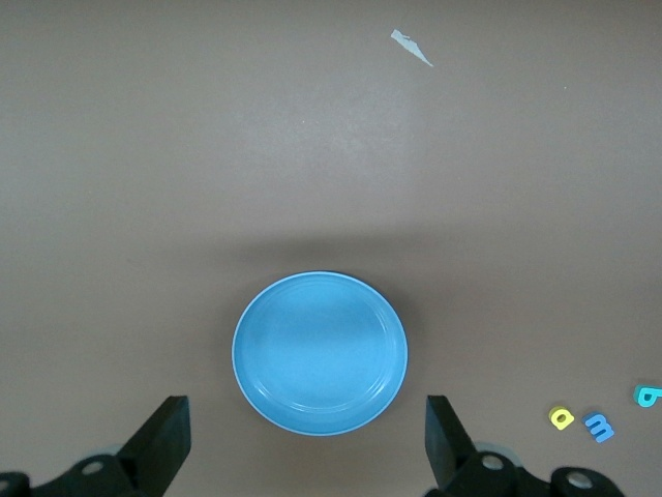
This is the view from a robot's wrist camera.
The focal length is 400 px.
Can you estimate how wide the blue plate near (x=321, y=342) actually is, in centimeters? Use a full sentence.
The real-world width of the blue plate near (x=321, y=342) is close to 20 cm.

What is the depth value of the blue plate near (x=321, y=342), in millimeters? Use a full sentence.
The estimated depth of the blue plate near (x=321, y=342) from the camera is 467 mm.

